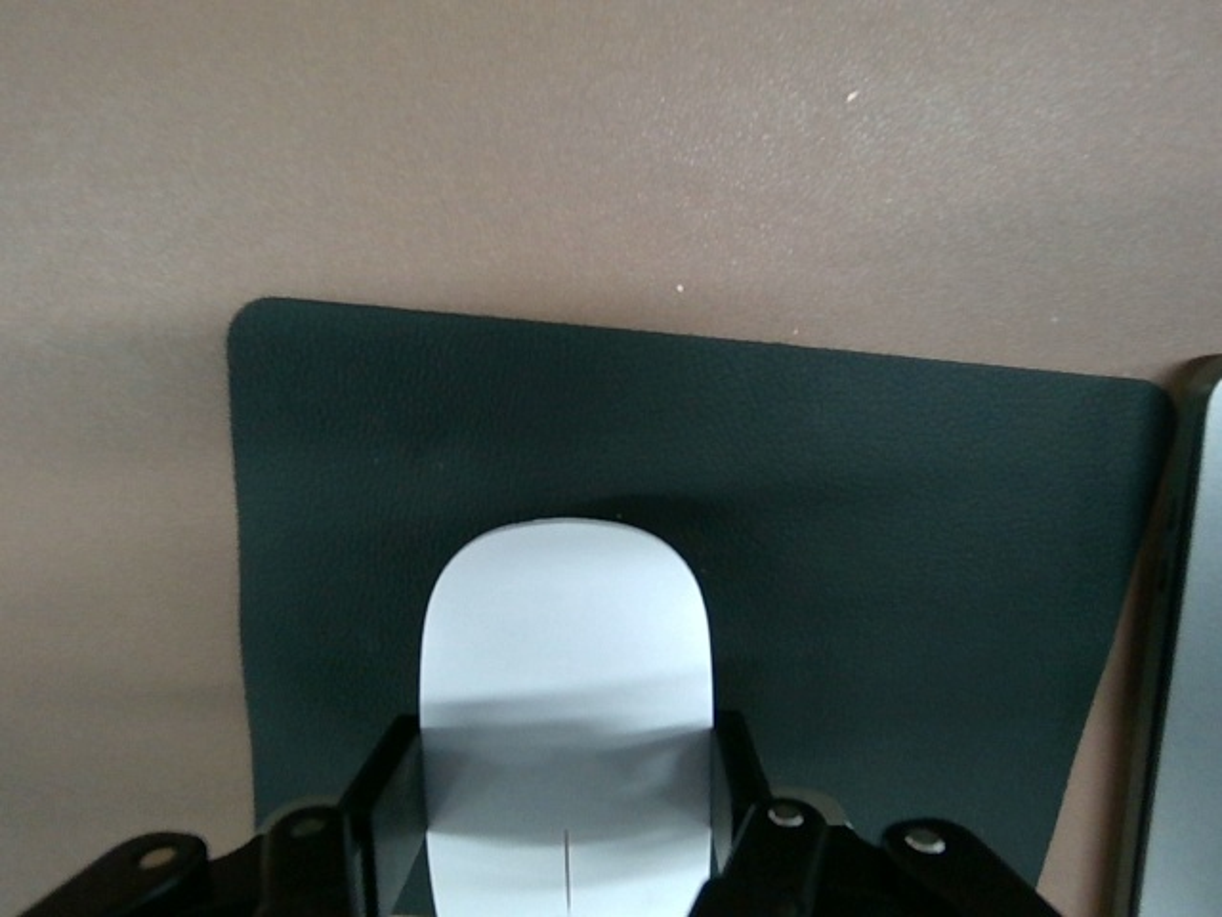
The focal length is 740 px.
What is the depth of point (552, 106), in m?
0.148
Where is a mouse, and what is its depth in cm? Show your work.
Pixel: (562, 688)
Endpoints: (419, 718), (715, 718)
Size in the image = 715 - 419 = 296 px
Physical size ≈ 6.2 cm
Distance from the camera = focal length · physical size / size in the image = 740 · 6.2 / 296 = 15.5 cm
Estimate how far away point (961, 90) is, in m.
0.146
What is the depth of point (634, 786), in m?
0.158
